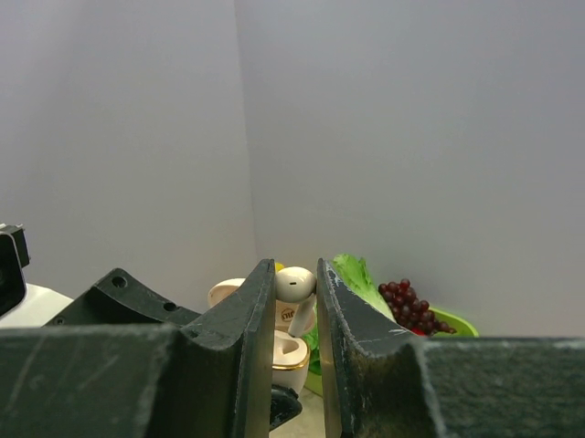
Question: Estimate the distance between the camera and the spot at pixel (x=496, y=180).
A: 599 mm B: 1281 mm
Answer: A: 599 mm

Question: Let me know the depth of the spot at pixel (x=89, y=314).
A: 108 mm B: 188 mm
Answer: B: 188 mm

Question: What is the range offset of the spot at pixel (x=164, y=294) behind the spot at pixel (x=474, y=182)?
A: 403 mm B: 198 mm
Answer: B: 198 mm

